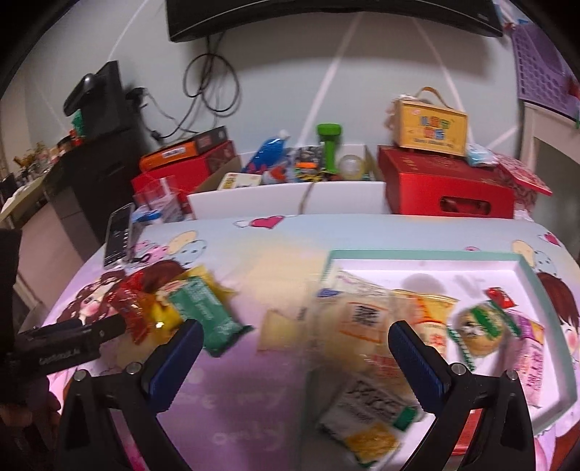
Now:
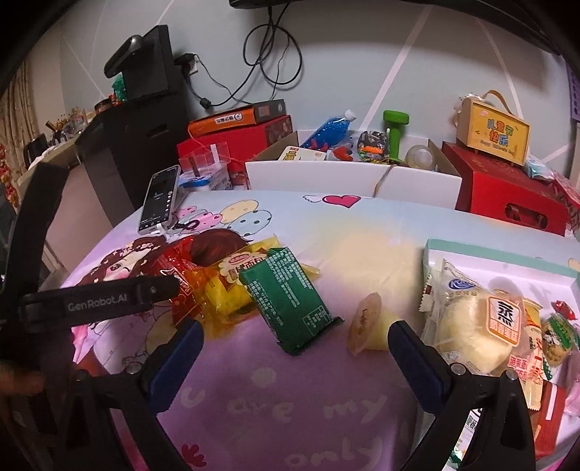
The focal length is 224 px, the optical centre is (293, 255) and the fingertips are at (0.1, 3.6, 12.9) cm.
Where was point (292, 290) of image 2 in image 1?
[205, 307]
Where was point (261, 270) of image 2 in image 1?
[181, 295]
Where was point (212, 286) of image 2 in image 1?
[154, 309]
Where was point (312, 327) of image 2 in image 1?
[223, 335]
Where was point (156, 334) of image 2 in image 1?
[122, 350]
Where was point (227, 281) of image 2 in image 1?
[162, 305]
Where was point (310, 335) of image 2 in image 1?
[222, 341]
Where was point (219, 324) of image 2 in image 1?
[162, 337]
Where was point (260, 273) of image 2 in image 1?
[180, 297]
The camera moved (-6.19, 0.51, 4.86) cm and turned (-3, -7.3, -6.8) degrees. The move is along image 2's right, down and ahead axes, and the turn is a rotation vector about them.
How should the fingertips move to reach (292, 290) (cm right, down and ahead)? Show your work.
Same point in image 1: (205, 307)
Lens distortion: too large to triangulate
Depth ≈ 15.9 cm
Right of the camera = (x - centre x) * depth / focal length = (292 - 293) * 15.9 / 224 = -0.1 cm
Down from the camera = (y - centre y) * depth / focal length = (290 - 255) * 15.9 / 224 = 2.5 cm
From the fingertips = (right, down, depth) - fingertips = (-0.1, 2.5, 15.9) - (0.1, 3.6, 12.9) = (-0.2, -1.1, 3.0) cm
Between the fingers? no
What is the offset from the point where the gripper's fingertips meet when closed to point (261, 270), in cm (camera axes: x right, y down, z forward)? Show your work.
Same point in image 1: (181, 295)
Lens distortion: too large to triangulate
Depth ≈ 15.4 cm
Right of the camera = (x - centre x) * depth / focal length = (261 - 293) * 15.4 / 224 = -2.2 cm
Down from the camera = (y - centre y) * depth / focal length = (270 - 255) * 15.4 / 224 = 1.0 cm
From the fingertips = (right, down, depth) - fingertips = (-2.2, 1.0, 15.4) - (0.1, 3.6, 12.9) = (-2.3, -2.6, 2.5) cm
Between the fingers? no
